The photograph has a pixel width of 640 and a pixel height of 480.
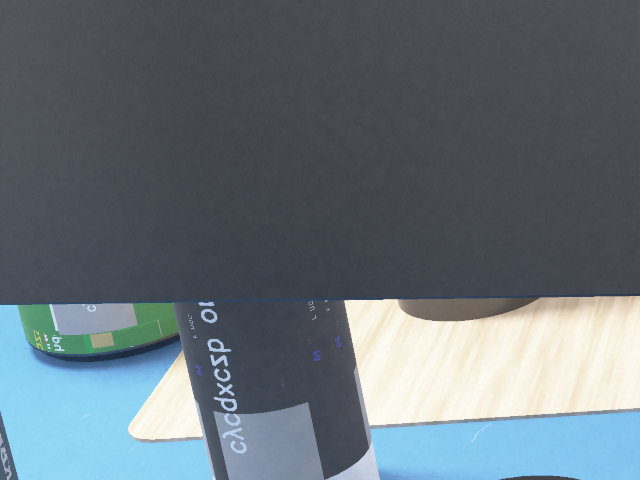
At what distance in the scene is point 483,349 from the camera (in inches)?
26.13

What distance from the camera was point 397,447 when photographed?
0.611 metres

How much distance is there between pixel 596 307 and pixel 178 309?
17.6 centimetres

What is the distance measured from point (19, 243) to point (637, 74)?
16.0 centimetres

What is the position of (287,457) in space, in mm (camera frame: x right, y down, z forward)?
(-9, 59, 561)

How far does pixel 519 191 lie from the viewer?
0.432m

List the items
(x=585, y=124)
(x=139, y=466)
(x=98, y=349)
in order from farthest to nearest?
(x=98, y=349)
(x=139, y=466)
(x=585, y=124)

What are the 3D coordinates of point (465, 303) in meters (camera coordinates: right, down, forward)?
(0.049, 0.021, 0.687)

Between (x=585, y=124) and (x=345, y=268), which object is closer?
(x=585, y=124)

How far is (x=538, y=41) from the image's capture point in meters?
0.417

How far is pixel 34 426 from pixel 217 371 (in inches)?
5.51

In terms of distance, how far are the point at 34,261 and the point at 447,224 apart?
0.353 ft

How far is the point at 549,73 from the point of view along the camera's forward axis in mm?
419

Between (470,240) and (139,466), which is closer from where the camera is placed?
(470,240)

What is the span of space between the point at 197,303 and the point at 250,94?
0.375 feet

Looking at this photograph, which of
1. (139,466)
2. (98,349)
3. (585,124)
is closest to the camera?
(585,124)

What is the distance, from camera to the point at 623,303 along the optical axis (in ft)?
2.222

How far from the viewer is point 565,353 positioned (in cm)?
64.9

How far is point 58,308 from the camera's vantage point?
709 mm

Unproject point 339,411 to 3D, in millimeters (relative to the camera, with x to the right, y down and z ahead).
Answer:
(5, 47, 565)

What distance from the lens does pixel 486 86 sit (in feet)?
1.397

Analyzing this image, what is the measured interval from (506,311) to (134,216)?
0.789ft
